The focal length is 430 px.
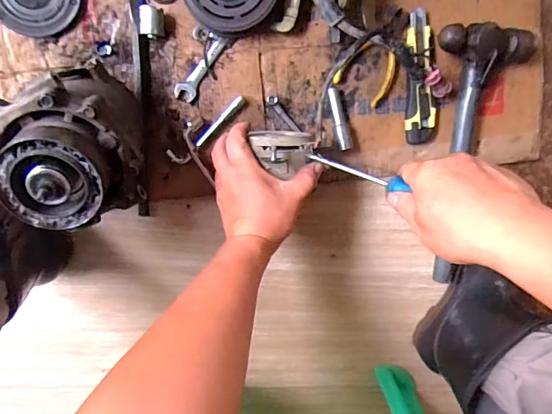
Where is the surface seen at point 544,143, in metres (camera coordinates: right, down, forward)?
(0.370, -0.087, 0.598)

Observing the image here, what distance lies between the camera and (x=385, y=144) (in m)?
0.573

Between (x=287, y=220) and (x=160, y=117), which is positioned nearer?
(x=287, y=220)

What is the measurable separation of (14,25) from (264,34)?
11.89 inches

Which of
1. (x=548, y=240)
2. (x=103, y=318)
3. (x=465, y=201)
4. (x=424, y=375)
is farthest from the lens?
(x=424, y=375)

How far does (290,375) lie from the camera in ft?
2.026

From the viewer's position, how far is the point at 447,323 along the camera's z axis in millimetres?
568

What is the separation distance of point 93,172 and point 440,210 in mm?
288

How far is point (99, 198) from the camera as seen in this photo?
39.3 cm

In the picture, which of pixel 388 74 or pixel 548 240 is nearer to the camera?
pixel 548 240

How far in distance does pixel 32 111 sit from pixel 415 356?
0.575 m

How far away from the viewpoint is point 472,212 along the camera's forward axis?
292 millimetres

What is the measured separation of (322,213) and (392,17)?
26.5 centimetres

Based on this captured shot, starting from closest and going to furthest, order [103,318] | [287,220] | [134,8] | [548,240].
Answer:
[548,240] → [287,220] → [134,8] → [103,318]

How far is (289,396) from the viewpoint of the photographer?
0.626 meters

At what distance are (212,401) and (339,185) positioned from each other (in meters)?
0.359

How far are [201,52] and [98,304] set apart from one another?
354 mm

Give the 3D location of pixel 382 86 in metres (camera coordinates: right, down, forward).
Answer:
(0.137, -0.154, 0.556)

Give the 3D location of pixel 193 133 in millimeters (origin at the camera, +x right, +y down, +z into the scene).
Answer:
(-104, -91, 544)

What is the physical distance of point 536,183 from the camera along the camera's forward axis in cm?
60.5

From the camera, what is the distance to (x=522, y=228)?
10.70 inches

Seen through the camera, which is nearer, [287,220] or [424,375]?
[287,220]

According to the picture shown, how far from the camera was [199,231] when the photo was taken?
0.592 meters
